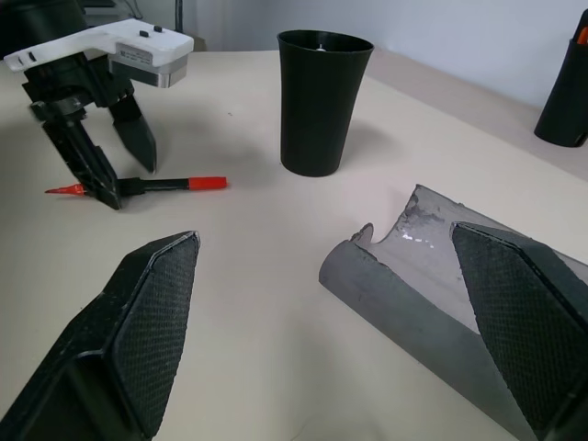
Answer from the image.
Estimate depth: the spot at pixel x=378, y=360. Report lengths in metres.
0.195 metres

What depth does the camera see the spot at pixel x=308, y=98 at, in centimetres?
28.9 centimetres

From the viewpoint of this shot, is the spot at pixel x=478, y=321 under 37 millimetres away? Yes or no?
no

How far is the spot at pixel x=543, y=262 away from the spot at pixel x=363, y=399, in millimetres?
134 millimetres

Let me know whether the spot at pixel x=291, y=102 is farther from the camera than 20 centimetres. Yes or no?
yes

